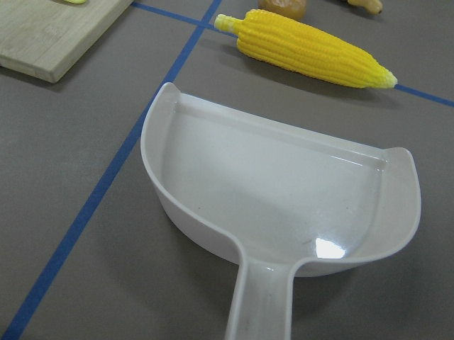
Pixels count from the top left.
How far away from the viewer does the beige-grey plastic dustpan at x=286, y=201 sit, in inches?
11.2in.
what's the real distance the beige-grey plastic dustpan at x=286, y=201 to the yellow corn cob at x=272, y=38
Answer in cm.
18.0cm.
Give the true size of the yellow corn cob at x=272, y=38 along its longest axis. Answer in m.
0.211m.
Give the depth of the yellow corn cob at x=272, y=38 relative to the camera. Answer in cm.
35.1cm.
